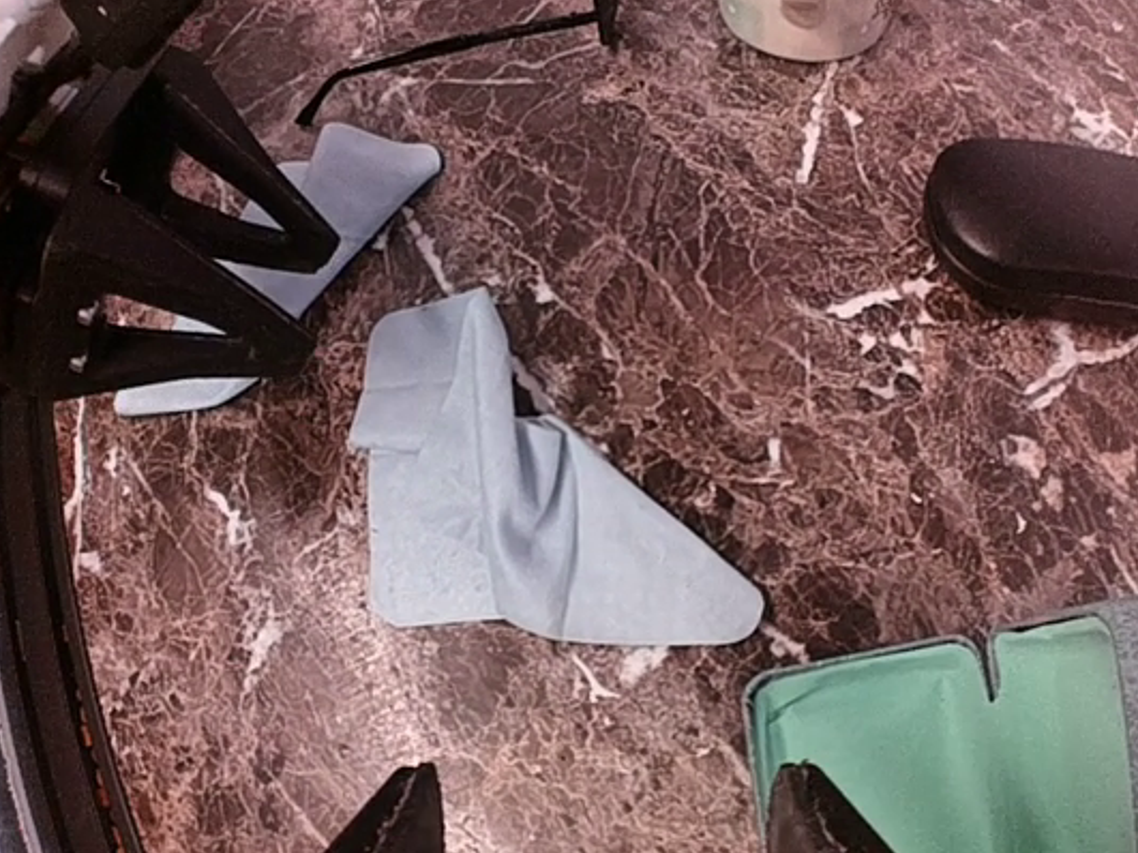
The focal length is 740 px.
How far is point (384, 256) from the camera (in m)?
0.264
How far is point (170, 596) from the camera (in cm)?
22.9
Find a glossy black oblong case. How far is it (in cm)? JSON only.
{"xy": [1055, 230], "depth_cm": 19.4}
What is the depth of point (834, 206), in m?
0.245
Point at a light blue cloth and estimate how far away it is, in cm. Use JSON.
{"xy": [506, 519], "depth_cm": 20.2}
